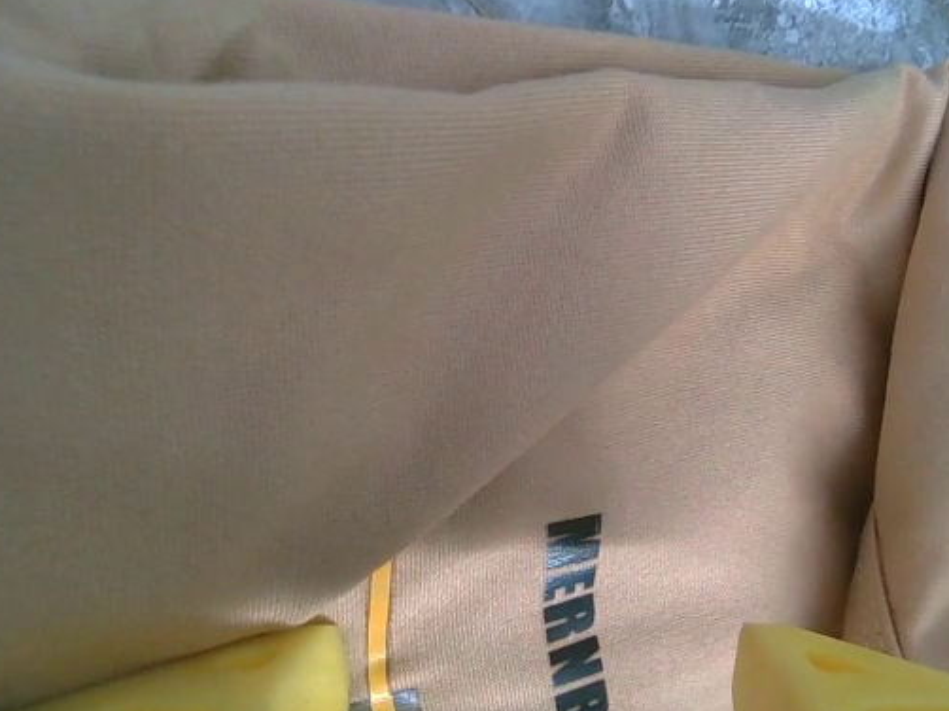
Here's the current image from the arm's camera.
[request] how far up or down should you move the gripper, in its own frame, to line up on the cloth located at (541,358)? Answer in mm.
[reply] The gripper should go 36 mm up.
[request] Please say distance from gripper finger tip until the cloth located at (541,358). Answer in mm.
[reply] About 39 mm straight-line.
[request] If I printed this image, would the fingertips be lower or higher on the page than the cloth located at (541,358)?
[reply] In the image, the fingertips appear lower than the cloth located at (541,358).
